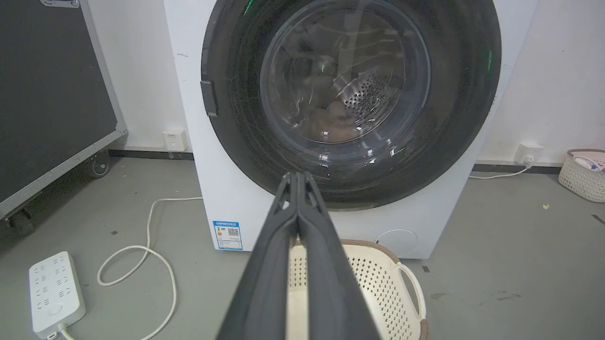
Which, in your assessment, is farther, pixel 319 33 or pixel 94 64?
pixel 94 64

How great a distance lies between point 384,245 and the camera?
2.045 feet

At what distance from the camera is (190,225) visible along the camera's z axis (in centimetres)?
78.0

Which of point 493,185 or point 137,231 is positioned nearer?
point 137,231

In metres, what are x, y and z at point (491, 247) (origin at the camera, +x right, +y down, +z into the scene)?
(0.615, 0.267, 0.722)

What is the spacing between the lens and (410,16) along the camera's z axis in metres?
0.356

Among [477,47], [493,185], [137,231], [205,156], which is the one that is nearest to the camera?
[477,47]

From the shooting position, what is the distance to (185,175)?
1046 millimetres

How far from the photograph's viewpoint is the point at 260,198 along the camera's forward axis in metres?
0.556

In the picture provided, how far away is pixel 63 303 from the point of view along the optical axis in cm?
51.2

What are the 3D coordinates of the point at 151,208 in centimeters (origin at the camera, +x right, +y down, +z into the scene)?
(-55.6, 16.3, 84.8)

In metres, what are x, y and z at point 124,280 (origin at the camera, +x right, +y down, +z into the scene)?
(-0.473, 0.311, 0.602)

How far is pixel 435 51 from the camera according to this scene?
365mm

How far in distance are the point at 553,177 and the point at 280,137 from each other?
1.406m

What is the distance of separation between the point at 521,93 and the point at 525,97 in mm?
30

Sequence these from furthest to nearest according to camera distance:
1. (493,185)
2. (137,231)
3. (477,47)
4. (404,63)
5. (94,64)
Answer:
(493,185) → (94,64) → (137,231) → (404,63) → (477,47)

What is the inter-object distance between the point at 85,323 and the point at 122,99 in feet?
2.924

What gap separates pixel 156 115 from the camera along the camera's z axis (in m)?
1.052

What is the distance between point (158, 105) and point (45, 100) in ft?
1.246

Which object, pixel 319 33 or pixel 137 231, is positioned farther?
pixel 137 231

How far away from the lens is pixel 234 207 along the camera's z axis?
1.881 ft

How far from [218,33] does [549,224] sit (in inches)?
47.98

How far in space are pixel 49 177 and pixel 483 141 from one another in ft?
4.090
